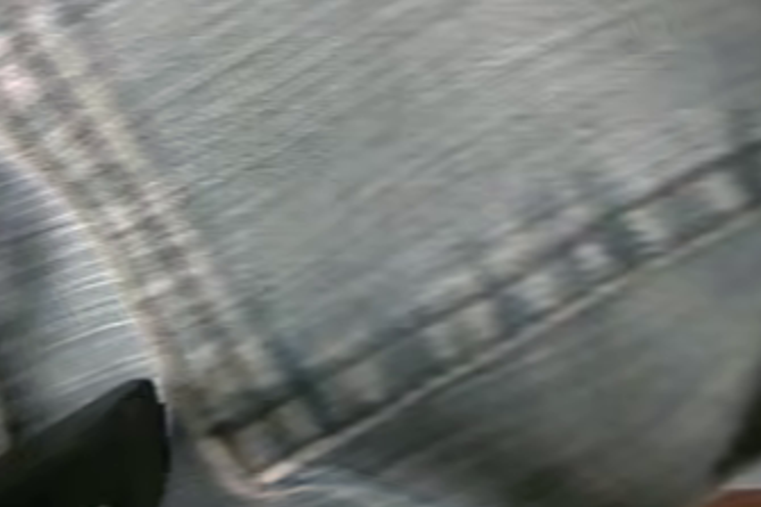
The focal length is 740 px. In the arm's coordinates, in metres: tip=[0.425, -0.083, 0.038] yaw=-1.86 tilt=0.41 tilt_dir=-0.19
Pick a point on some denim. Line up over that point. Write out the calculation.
Denim: pixel (509, 94)
Going straight down, the gripper lands at: (487, 333)
Gap right in the image ~ 0.003 m
Gap up in the image ~ 0.043 m
Image right, in the arm's axes = (cos(yaw), sin(yaw)) = (cos(-1.86), sin(-1.86)) = (-0.285, -0.958)
Image up, in the arm's axes = (-sin(yaw), cos(yaw)) = (0.958, -0.285)
Move = gap right * image right + gap up * image up = 0.003 * (-0.285, -0.958) + 0.043 * (0.958, -0.285) = (0.040, -0.015) m
Target = tip + move = (0.425, -0.083) + (0.040, -0.015) = (0.465, -0.098) m
Length of the move = sqrt(0.040**2 + (-0.015)**2) = 0.043 m
Lined up to begin with (within 0.02 m)? 0.043 >= 0.02, so no
